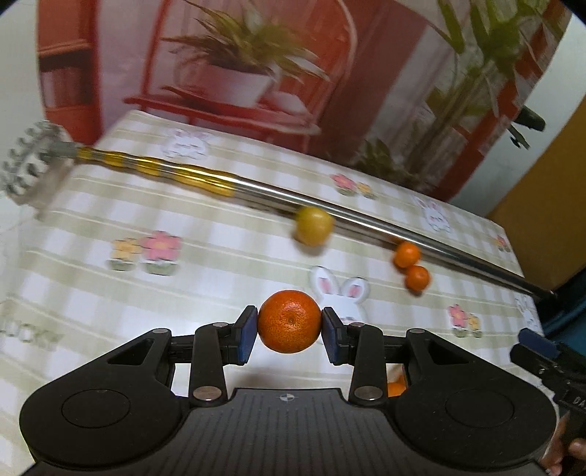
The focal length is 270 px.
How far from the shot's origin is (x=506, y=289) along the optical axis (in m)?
0.422

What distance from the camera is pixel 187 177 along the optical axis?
0.314 meters

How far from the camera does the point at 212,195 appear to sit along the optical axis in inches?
12.94

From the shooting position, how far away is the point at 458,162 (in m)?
0.650

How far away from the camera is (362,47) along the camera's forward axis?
0.429 m

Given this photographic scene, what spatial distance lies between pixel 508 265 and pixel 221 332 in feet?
2.156

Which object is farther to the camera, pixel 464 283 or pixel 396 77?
pixel 396 77

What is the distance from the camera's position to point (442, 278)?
37.4 cm

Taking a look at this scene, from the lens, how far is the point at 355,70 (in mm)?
474

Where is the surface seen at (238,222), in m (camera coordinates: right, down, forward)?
(-0.057, -0.028, 0.317)

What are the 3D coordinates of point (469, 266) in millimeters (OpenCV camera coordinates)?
(310, 34, 389)

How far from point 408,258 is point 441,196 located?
55.9cm

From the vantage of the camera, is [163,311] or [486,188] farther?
[486,188]

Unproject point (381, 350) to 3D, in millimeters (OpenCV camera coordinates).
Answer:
(31, 34, 81)

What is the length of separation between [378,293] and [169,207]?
273 mm

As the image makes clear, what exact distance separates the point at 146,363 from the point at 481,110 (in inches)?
31.74

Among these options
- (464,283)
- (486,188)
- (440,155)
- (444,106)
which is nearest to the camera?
(464,283)

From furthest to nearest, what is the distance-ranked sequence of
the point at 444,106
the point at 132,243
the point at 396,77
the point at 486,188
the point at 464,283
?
the point at 486,188
the point at 444,106
the point at 396,77
the point at 464,283
the point at 132,243

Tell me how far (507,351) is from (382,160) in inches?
21.62

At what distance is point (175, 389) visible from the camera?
188mm

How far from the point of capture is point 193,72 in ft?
1.522

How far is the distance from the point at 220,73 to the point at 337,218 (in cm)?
40.5

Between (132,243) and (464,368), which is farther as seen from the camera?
(132,243)
